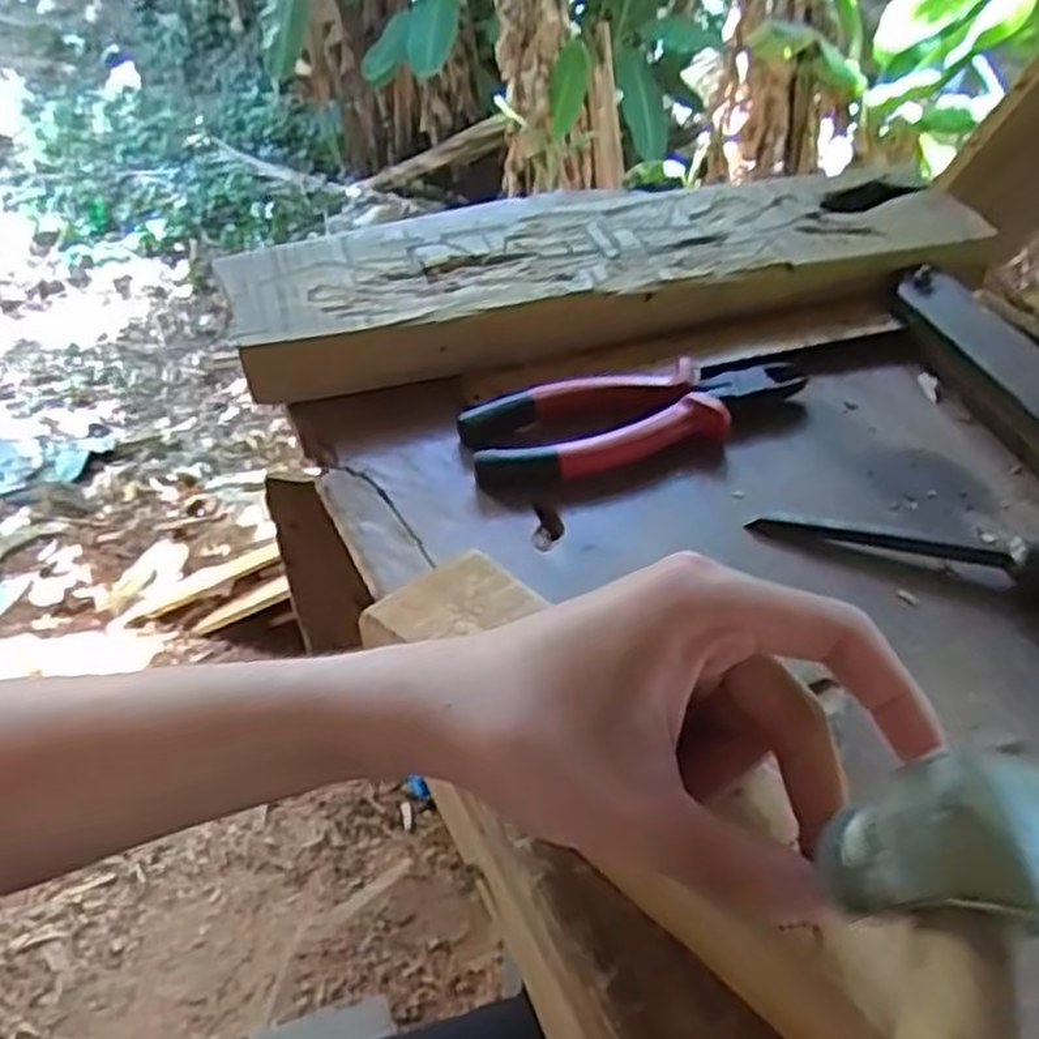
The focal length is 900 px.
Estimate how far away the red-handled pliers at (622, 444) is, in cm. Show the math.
Edges: (464, 446), (807, 378)
True span across the view ≈ 18.4 cm
Span in the image = √((807 - 464)² + (446 - 378)²) = 350 px
Distance from the camera = focal length · true span / span in the image = 900 · 18.4 / 350 = 47.3 cm
